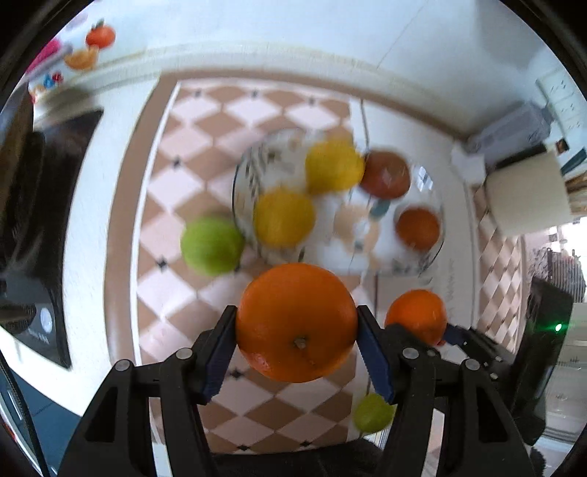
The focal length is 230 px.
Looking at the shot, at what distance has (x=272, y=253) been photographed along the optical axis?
21.6 centimetres

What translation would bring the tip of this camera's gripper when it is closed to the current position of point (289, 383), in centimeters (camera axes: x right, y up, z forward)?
(-0.7, -12.1, 9.7)

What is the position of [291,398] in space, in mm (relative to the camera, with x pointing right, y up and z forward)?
(-5, -177, 225)

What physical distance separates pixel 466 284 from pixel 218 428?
434mm

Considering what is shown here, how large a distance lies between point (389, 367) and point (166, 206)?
0.254 meters

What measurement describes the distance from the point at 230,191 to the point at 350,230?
14.4cm

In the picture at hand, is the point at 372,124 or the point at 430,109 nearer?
the point at 372,124

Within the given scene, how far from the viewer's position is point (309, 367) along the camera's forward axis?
3.66 inches

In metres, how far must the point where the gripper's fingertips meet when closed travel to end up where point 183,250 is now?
0.119

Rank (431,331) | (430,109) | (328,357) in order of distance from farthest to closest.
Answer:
(430,109)
(431,331)
(328,357)

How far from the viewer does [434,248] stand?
260 mm

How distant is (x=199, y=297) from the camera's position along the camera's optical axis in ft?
0.720

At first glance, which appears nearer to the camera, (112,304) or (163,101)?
(112,304)

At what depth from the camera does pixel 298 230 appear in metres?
0.195

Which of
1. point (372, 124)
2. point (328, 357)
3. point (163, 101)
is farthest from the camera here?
point (372, 124)

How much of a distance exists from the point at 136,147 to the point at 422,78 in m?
0.459

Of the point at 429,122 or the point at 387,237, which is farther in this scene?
the point at 429,122

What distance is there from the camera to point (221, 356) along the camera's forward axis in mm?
80

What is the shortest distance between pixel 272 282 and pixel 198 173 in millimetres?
200

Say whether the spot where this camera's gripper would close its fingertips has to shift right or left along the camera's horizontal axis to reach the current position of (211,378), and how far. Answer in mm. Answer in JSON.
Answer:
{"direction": "left", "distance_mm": 30}

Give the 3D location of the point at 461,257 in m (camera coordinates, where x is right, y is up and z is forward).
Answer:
(0.280, -0.014, 0.305)

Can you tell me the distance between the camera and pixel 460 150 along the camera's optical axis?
33.7cm

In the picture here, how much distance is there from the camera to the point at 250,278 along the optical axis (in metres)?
0.234

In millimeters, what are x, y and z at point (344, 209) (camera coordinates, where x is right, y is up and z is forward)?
(58, 47, 257)

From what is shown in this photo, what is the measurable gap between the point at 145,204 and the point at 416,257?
340 mm

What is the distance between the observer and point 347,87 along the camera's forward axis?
0.976 feet

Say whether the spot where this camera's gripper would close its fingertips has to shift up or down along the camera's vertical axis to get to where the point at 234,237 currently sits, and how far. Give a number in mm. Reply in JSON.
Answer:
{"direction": "up", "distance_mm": 46}
